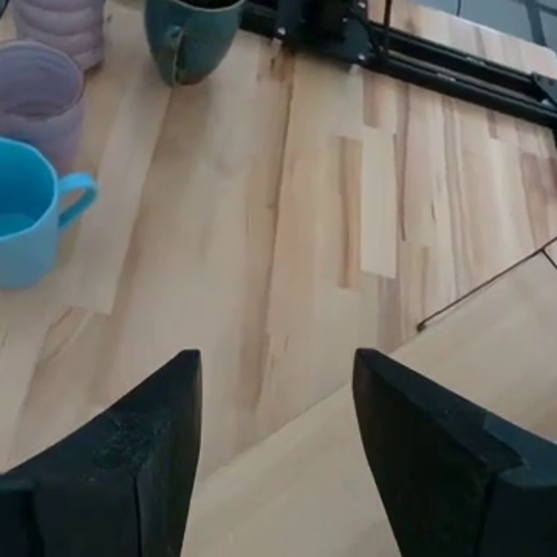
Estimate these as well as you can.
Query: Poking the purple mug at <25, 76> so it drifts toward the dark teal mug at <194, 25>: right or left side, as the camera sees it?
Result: Left
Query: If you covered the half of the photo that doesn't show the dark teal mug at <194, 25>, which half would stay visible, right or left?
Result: Left
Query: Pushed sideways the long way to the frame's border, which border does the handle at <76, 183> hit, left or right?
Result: Right
